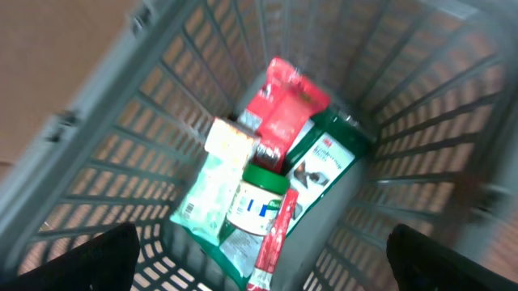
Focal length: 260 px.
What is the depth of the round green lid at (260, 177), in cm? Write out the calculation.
Physical size: about 6.2 cm
Endpoints: (244, 171), (287, 188)
Size in the image = sqrt((287 - 244)^2 + (188 - 171)^2) = 46 px
Depth = focal length * physical size / size in the image = 260 * 6.2 / 46 = 35.0 cm
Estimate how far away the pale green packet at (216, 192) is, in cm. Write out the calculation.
Physical size: about 11.3 cm
Endpoints: (193, 233), (232, 166)
Size in the image = sqrt((232 - 193)^2 + (233 - 166)^2) = 78 px
Depth = focal length * physical size / size in the image = 260 * 11.3 / 78 = 37.7 cm
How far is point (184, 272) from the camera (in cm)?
38.6
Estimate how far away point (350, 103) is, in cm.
41.5
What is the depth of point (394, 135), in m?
0.359
